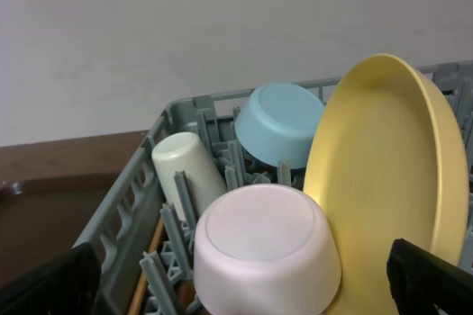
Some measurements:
**Question:** Given the gripper's current pointing direction, how far ahead of the fingertips is the white bowl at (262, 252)?
**Answer:** about 7.7 cm

**Question:** What is the distance that the fingertips are from the plate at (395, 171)?
**Answer:** about 13.8 cm

**Question:** From the jaws, how far left or right is the white bowl?
**Answer:** 1.6 cm to the right

